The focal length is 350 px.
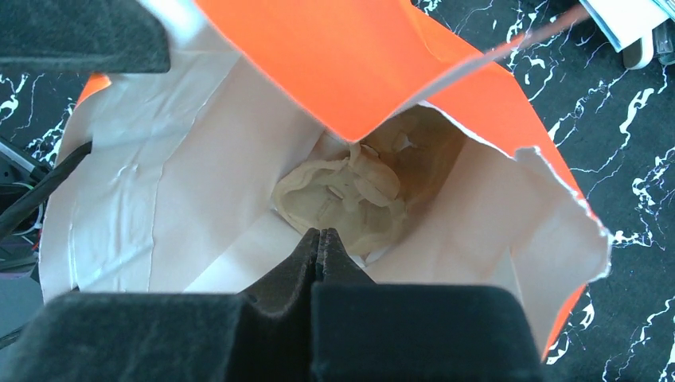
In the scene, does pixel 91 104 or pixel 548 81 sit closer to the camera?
pixel 91 104

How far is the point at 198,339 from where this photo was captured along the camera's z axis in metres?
0.030

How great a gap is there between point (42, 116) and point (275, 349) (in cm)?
55.3

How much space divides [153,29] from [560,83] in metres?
0.403

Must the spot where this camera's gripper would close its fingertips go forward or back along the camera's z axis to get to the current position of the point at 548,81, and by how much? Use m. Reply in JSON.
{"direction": "forward", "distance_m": 0.215}

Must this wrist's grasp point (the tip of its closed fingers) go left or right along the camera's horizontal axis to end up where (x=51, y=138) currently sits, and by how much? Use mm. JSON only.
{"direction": "left", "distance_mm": 362}

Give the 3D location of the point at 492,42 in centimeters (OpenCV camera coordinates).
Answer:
(16.7, -16.4, 37.0)

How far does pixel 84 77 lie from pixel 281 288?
498mm

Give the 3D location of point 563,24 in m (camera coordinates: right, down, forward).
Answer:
(0.239, -0.180, 0.361)

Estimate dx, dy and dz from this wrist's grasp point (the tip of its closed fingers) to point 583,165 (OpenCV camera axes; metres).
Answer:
(0.266, -0.049, 0.211)

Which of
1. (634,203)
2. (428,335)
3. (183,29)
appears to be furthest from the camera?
(634,203)

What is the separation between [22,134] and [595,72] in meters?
0.688

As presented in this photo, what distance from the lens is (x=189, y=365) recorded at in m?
0.029

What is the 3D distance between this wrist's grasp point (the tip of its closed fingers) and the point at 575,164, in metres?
0.338

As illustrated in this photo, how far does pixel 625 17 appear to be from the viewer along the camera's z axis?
31.5 cm

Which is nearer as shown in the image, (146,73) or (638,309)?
(146,73)

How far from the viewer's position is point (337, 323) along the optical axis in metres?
0.032

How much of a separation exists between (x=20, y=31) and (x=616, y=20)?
0.425 meters

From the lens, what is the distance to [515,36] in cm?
36.8

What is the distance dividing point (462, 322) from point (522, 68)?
0.411m

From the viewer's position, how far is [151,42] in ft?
0.279

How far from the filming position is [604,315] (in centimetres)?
35.8

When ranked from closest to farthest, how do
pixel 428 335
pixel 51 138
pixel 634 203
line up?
pixel 428 335 < pixel 634 203 < pixel 51 138

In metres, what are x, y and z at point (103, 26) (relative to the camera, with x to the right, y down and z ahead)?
(-0.055, -0.039, 0.080)

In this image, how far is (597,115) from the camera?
358 mm

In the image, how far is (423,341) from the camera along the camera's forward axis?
0.031 m

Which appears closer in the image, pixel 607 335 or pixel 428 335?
pixel 428 335
